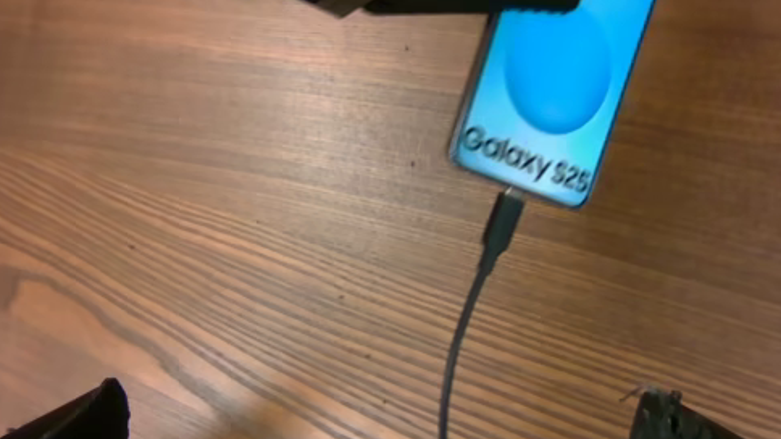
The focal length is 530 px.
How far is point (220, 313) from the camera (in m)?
0.394
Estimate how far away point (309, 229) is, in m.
0.372
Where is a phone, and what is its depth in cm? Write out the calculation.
Location: (555, 57)
Edges: (487, 26), (628, 72)
Size in pixels = √((628 - 487)² + (72 - 26)²) = 148 px
True size ≈ 5.9 cm
Distance from the camera = focal length × true size / size in pixels = 530 × 5.9 / 148 = 21.1 cm
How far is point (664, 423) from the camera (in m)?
0.085
